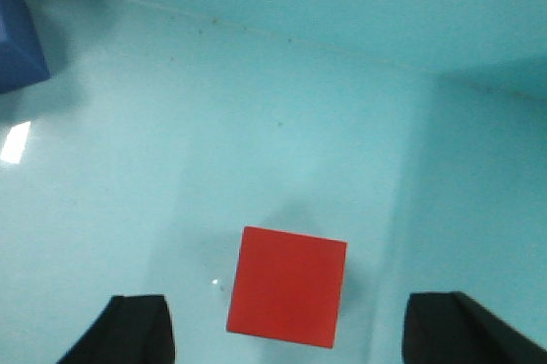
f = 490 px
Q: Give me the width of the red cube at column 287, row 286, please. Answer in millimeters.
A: 35 mm
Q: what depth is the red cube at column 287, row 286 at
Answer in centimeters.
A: 15.8 cm
